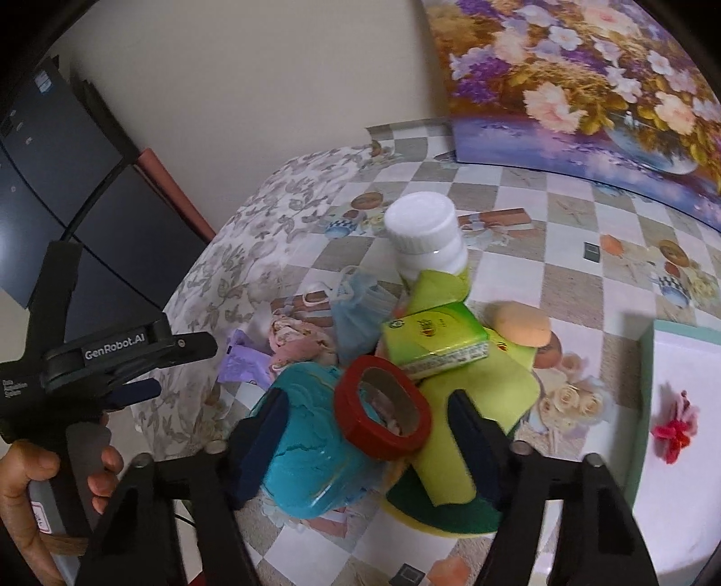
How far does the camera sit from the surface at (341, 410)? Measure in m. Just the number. 0.127
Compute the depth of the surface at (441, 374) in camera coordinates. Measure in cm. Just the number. 16.8
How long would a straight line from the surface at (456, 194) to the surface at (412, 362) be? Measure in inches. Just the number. 10.3
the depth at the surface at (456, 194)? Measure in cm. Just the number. 32.1
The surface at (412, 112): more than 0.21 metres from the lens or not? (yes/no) yes
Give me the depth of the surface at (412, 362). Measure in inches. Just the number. 6.3
